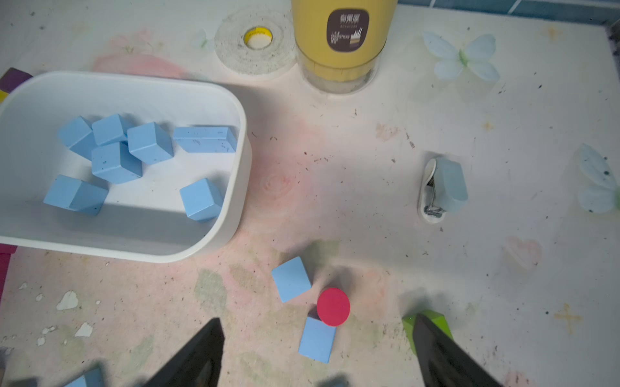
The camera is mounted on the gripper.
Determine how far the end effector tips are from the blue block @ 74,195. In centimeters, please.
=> approximately 28.5 centimeters
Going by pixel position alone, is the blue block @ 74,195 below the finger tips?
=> no
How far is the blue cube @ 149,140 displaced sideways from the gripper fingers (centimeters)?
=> 18.4 centimeters left
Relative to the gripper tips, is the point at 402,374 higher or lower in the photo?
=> lower
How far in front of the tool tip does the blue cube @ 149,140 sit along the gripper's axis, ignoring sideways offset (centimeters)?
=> approximately 18.0 centimeters
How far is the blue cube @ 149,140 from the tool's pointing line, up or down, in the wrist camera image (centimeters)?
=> 3.6 centimeters up
